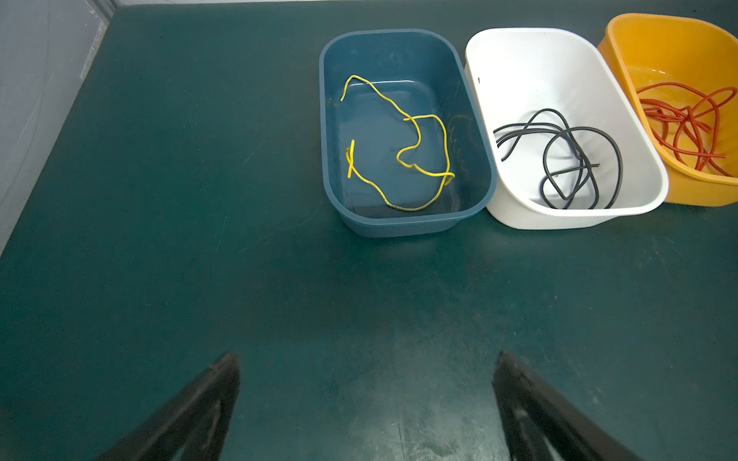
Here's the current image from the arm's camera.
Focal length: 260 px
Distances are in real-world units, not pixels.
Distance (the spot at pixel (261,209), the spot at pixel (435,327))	223 mm
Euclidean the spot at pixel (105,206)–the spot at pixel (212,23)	324 mm
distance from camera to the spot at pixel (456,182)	304 mm
